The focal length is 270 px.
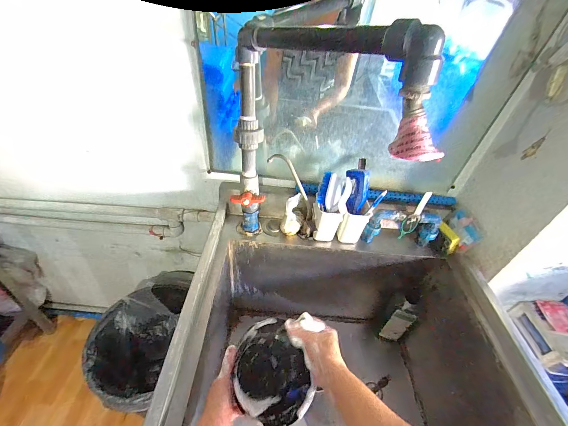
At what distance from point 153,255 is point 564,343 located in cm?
141.3

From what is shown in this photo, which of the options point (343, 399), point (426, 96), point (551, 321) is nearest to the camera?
point (426, 96)

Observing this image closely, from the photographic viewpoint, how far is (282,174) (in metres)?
0.83

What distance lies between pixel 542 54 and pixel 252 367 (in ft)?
2.87

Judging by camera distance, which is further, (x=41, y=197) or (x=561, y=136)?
(x=41, y=197)

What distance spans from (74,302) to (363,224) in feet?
5.09

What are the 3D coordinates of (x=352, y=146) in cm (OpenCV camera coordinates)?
(19.1, -18.6, 75.0)

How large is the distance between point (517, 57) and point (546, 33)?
0.08 m

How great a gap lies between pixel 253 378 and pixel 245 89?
1.857 ft

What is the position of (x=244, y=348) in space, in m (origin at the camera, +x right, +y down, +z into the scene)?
(-0.073, 0.250, 0.491)

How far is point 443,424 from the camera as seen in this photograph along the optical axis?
0.76 meters

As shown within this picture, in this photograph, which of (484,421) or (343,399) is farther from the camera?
(484,421)

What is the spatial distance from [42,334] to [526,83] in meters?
2.17

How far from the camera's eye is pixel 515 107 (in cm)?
64.5

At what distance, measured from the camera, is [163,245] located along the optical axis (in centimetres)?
109.3

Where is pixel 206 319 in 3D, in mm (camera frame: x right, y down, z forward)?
(-163, 225, 564)

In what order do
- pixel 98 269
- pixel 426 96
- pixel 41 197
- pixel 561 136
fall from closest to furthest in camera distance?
pixel 426 96 → pixel 561 136 → pixel 41 197 → pixel 98 269

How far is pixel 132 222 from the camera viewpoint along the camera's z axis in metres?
0.99

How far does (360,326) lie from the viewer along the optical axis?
1.04 meters

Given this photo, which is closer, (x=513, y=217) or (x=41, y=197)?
(x=513, y=217)

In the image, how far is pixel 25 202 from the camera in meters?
0.98

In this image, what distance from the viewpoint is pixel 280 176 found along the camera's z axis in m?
0.83

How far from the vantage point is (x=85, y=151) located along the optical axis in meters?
0.83
